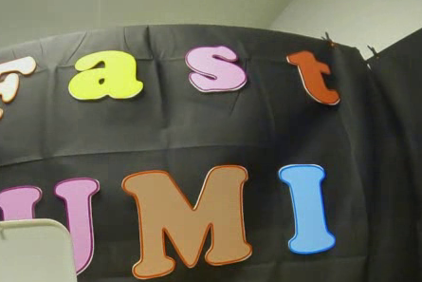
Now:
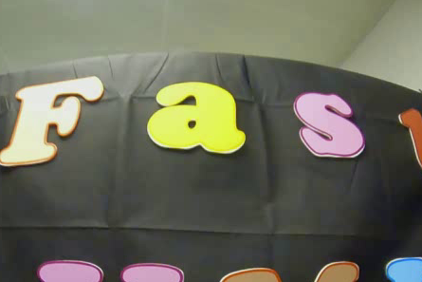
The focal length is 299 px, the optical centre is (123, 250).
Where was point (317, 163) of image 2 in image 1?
[204, 97]
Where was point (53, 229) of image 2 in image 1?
[3, 167]
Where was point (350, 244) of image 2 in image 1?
[234, 152]
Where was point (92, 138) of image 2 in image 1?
[28, 100]
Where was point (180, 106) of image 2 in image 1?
[93, 69]
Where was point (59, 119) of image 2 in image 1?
[3, 90]
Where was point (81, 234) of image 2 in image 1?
[23, 167]
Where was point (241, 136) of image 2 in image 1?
[139, 84]
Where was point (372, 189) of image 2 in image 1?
[254, 112]
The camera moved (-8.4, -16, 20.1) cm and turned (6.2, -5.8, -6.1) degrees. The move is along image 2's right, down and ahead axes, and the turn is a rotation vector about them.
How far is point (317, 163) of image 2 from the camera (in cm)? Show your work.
Match in image 1: (204, 97)
Lens distortion: too large to triangulate
Depth by eye ≈ 53.7 cm
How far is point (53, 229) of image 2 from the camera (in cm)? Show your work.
Match in image 1: (3, 167)
Lens distortion: too large to triangulate
Depth by eye ≈ 64.6 cm
